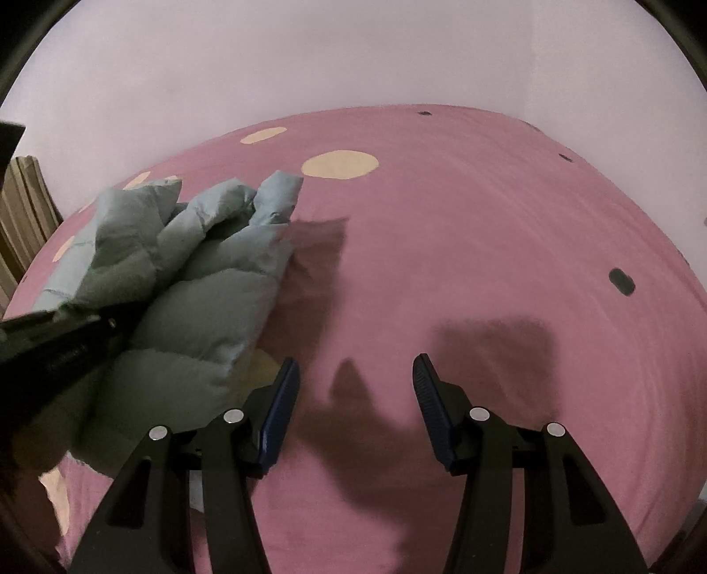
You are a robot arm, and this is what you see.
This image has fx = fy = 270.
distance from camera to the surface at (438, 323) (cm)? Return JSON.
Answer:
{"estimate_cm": 18.0}
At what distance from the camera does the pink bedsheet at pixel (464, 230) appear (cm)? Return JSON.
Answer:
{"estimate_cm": 24.3}
